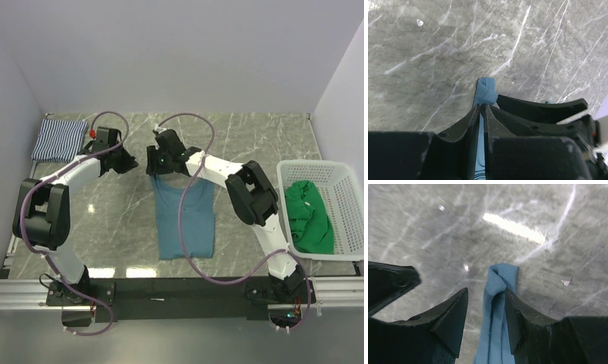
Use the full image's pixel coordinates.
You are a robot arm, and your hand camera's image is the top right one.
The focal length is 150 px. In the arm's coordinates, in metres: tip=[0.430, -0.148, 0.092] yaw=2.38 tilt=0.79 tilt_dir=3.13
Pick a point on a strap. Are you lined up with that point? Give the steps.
Strap: pixel (486, 92)
Where the gripper would land if lowered straight down: (451, 87)
Offset right in the image ~ 0.046 m
Offset up in the image ~ -0.012 m
Image right, in the arm's axes = (cos(yaw), sin(yaw)) = (cos(2.38), sin(2.38)) = (-0.724, 0.690)
Image up, in the arm's axes = (-sin(yaw), cos(yaw)) = (-0.690, -0.724)
Move = offset right * image right + offset up * image up = 0.046 * (-0.724, 0.690) + (-0.012) * (-0.690, -0.724) = (-0.025, 0.040) m
Goal = tip + move = (0.430, -0.148) + (-0.025, 0.040) = (0.405, -0.108) m
Length of the move = sqrt((-0.025)**2 + 0.040**2) = 0.047 m
Lined up (within 0.02 m)? 0.047 >= 0.02, so no
